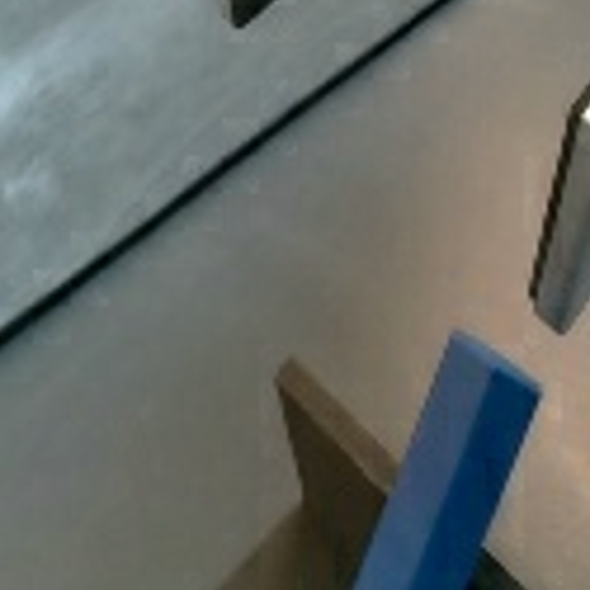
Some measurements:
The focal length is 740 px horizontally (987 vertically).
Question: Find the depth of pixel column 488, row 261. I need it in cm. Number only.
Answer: 28.5

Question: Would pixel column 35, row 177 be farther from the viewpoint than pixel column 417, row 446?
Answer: Yes

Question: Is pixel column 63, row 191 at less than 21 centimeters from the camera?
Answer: No

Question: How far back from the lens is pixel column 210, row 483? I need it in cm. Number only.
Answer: 25.3

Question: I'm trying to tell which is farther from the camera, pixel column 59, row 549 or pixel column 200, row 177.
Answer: pixel column 200, row 177

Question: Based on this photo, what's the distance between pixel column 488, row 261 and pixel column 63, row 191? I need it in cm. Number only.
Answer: 18.5

